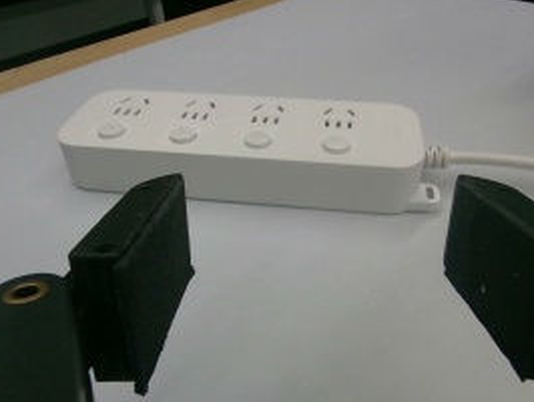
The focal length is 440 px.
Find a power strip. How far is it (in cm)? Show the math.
Location: (312, 153)
Opposite edges: (58, 139), (425, 160)
Size in the image = sqrt((425 - 58)^2 + (160 - 139)^2) = 368 px
Actual size ≈ 19.5 cm
Depth = focal length * actual size / size in the image = 440 * 19.5 / 368 = 23.3 cm
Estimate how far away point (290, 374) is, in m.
0.167
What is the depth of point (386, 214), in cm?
23.6
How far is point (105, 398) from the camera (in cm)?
16.0
